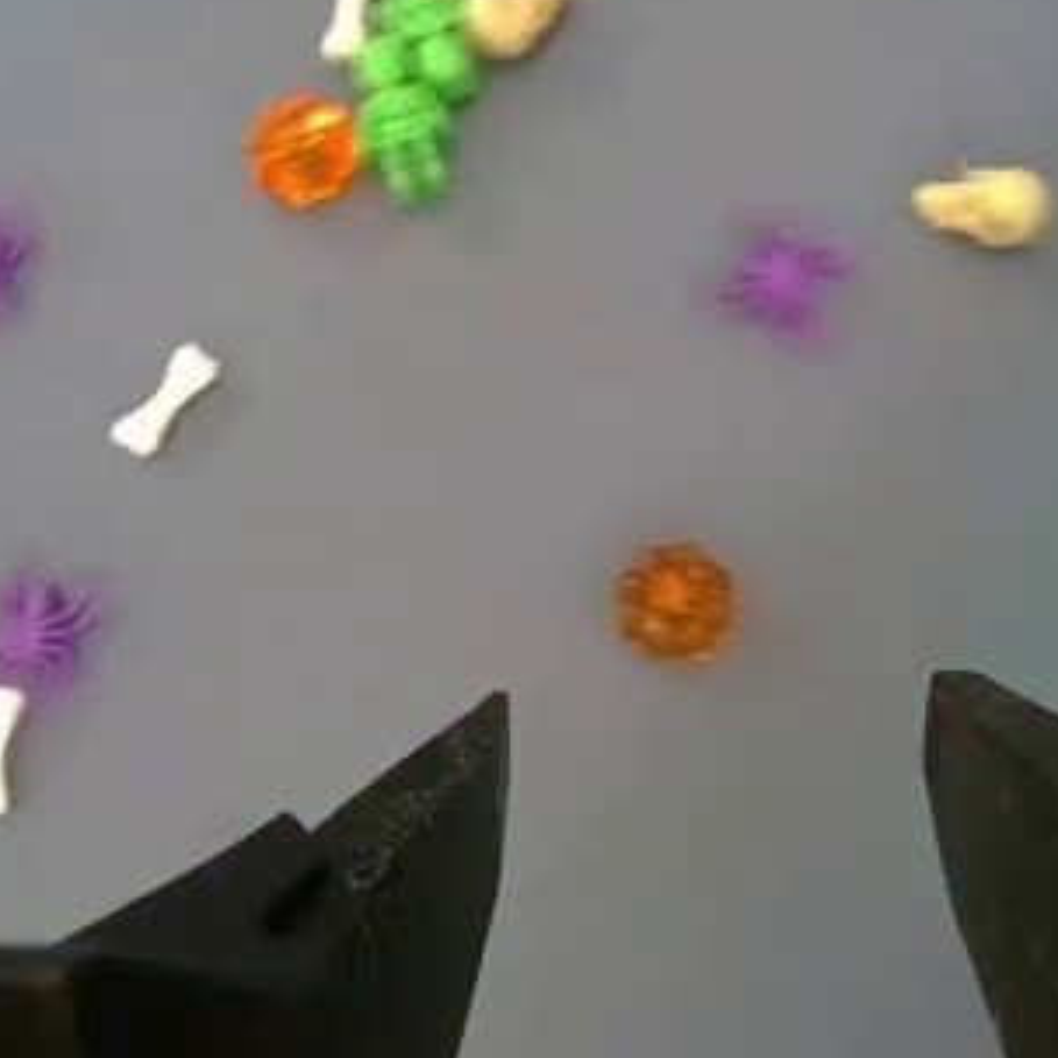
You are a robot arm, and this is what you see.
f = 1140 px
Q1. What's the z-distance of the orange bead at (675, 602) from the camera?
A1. 8.6 inches or so.

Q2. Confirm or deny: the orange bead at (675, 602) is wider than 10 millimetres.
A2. yes

